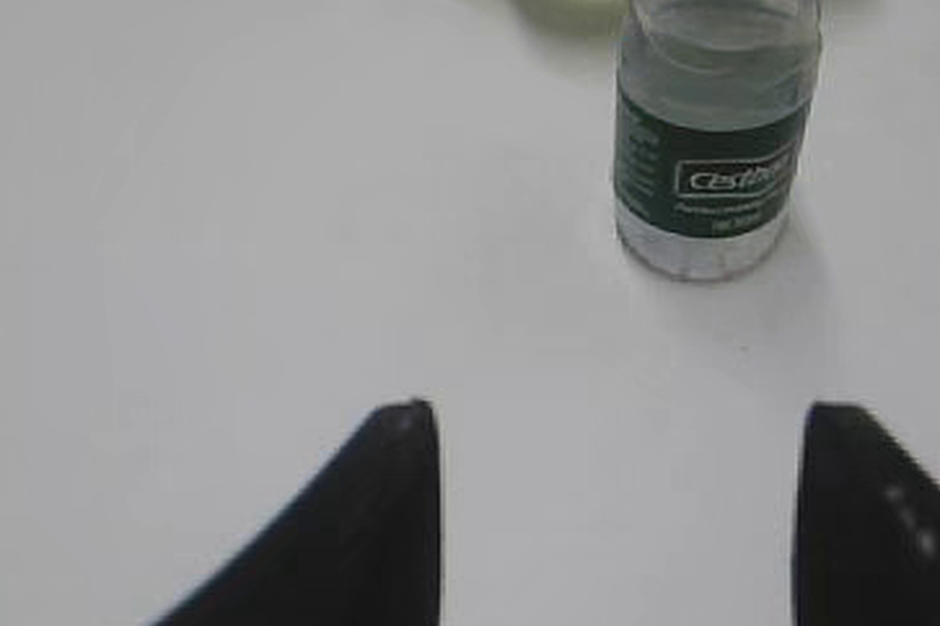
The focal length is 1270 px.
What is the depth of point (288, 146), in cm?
47.6
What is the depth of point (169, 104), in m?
0.490
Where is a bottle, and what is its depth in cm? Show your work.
Position in the image: (718, 60)
Edges: (626, 18), (818, 46)
Size in the image = √((818 - 626)² + (46 - 18)²) = 194 px
Real size ≈ 5.8 cm
Depth = focal length × real size / size in the image = 1270 × 5.8 / 194 = 38.0 cm
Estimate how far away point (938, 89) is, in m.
0.508
